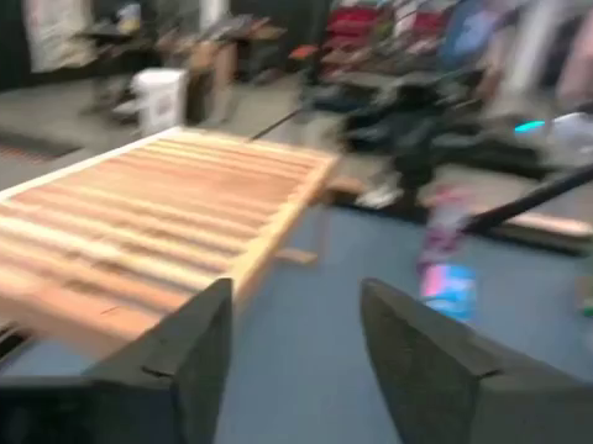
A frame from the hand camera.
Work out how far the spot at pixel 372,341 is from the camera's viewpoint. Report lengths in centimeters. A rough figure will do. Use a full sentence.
Seen from the camera, the spot at pixel 372,341 lies at a depth of 10 cm.
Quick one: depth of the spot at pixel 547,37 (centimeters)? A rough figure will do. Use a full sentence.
The spot at pixel 547,37 appears at a camera distance of 448 cm.
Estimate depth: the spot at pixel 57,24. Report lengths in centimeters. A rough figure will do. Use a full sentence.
The z-distance from the camera to the spot at pixel 57,24 is 468 cm.
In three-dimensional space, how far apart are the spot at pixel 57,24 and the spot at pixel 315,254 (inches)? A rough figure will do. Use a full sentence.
Taking depth into account, the spot at pixel 57,24 and the spot at pixel 315,254 are 222 in apart.
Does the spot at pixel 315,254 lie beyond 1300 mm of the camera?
no
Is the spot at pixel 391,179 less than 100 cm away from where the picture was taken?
yes
